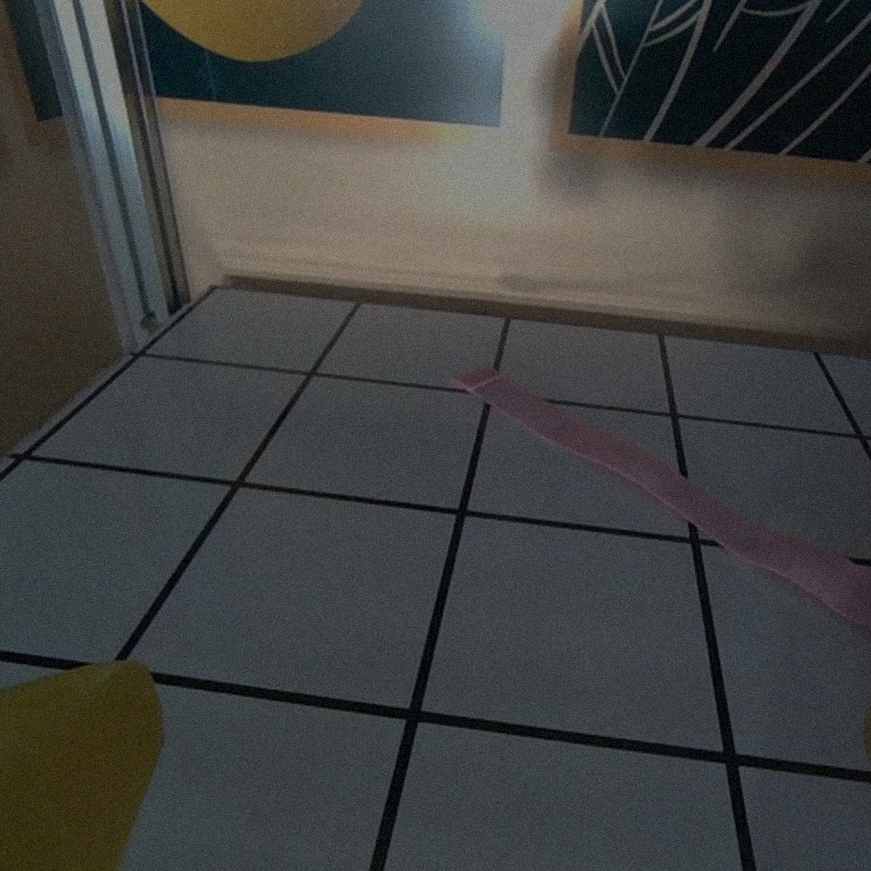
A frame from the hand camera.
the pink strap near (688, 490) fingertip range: 25.2 cm
